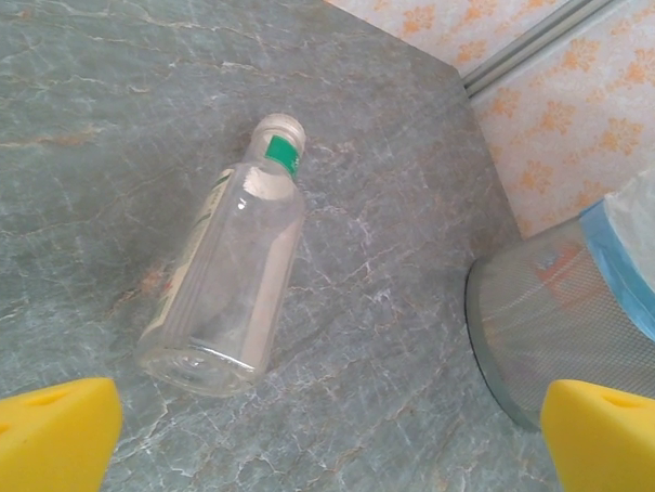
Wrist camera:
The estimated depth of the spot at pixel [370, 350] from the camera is 35.6 cm.
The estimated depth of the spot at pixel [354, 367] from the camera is 33.8 cm.
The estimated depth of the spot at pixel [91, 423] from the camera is 8.4 cm.
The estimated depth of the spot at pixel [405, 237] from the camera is 44.5 cm.
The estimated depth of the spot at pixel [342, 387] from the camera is 32.3 cm.
